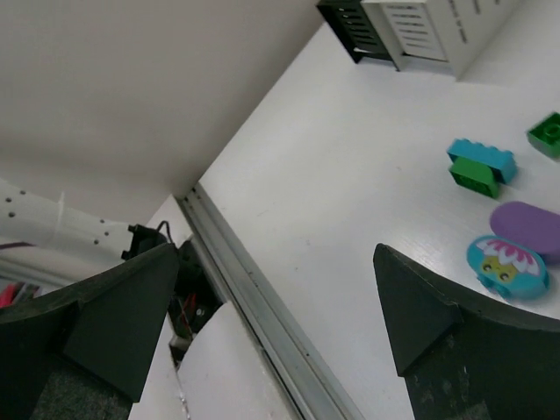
In this image, the depth of the surface at (87, 290) is roughly 0.092 metres.
The range from the camera to the surface at (154, 48) is 0.680 metres.
The depth of the surface at (350, 281) is 0.420 metres.
The estimated distance from the surface at (154, 48) to the surface at (350, 281) is 0.589 metres.
The surface at (155, 160) is at a depth of 0.781 metres.
distance from the surface at (87, 290) to the surface at (546, 289) is roughly 0.339 metres
